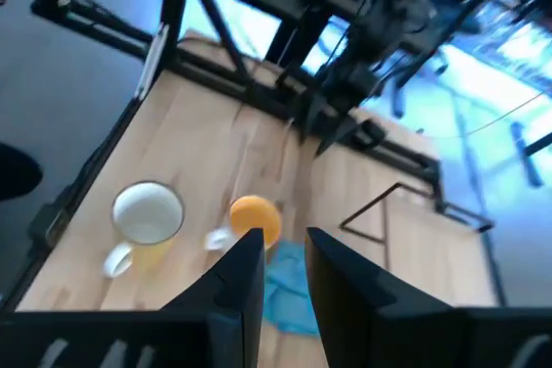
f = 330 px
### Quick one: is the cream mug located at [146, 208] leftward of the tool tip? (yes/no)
Yes.

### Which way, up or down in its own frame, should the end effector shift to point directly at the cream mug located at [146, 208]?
Down.

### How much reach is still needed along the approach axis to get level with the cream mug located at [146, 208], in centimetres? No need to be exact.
32 centimetres.

